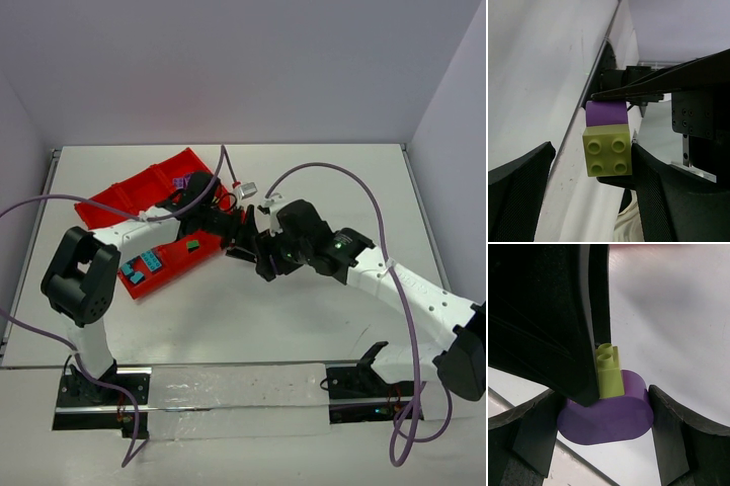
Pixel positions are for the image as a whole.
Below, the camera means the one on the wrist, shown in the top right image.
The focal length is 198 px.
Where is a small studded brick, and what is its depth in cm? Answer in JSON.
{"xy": [607, 152], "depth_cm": 12.5}
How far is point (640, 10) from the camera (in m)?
0.60
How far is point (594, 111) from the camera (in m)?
0.14
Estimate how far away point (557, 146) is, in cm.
37.2
